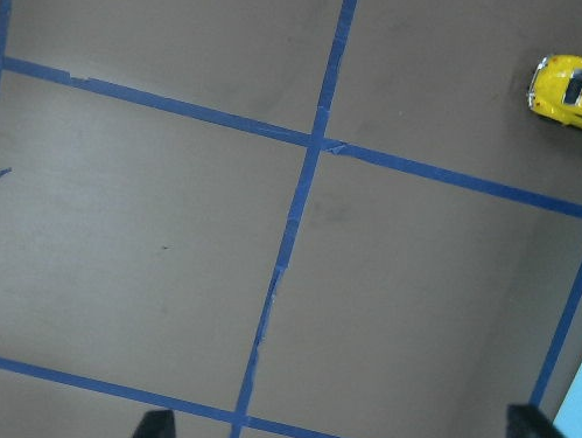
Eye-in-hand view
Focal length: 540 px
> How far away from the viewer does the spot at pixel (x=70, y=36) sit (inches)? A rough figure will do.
From where the picture was taken, the spot at pixel (x=70, y=36) is about 16 in away.
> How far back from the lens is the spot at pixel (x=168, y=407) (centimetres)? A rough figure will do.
The spot at pixel (x=168, y=407) sits 46 cm from the camera.
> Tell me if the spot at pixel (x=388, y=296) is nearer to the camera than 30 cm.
no
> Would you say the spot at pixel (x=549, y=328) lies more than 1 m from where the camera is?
no
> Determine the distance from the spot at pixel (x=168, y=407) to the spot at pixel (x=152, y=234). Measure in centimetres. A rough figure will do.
Going straight from the spot at pixel (x=168, y=407) to the spot at pixel (x=152, y=234) covers 15 cm.
